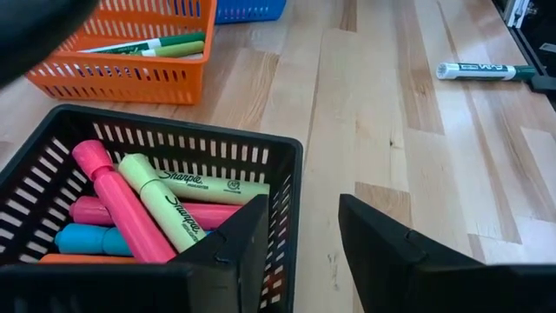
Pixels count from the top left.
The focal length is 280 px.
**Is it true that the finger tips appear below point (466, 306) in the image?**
No.

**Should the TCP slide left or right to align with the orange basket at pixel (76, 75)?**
Left.

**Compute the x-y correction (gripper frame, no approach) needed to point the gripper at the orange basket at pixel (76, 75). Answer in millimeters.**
166 millimeters left and 43 millimeters up.

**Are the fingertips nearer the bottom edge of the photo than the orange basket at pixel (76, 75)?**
Yes.

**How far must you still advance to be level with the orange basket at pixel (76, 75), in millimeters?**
124 millimeters.

